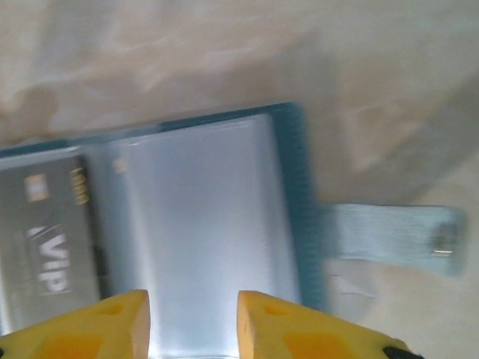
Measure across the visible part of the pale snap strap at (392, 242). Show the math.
Physical size ≈ 2.2 cm
Endpoints: (392, 263), (394, 206)
Size in the image = sqrt((394 - 392)^2 + (263 - 206)^2) = 57 px
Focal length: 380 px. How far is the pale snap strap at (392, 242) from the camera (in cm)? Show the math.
Depth = focal length * physical size / size in the image = 380 * 2.2 / 57 = 14.7 cm
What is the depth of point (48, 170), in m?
0.164
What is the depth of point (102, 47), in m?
0.167
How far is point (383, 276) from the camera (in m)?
0.144
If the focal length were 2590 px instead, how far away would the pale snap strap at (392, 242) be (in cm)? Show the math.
Depth = focal length * physical size / size in the image = 2590 * 2.2 / 57 = 100.0 cm
